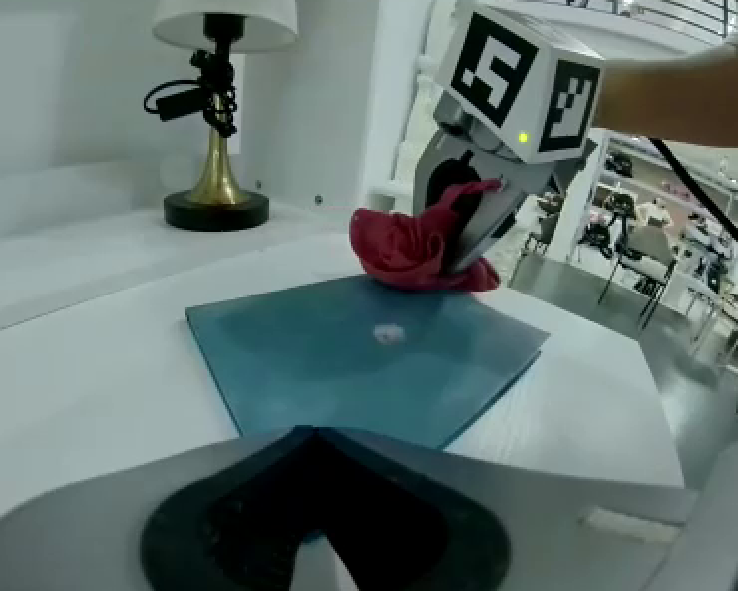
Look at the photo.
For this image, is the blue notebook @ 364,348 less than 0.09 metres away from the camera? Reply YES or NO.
NO

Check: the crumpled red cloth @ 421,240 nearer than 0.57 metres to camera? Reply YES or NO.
YES

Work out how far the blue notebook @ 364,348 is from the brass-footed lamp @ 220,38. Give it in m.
0.343 metres

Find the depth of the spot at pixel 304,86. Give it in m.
0.359 metres

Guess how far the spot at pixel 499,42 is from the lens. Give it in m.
0.133 metres

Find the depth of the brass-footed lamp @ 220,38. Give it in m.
0.233 metres

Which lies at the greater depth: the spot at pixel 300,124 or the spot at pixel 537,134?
the spot at pixel 300,124

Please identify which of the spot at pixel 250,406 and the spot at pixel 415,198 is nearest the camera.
the spot at pixel 250,406

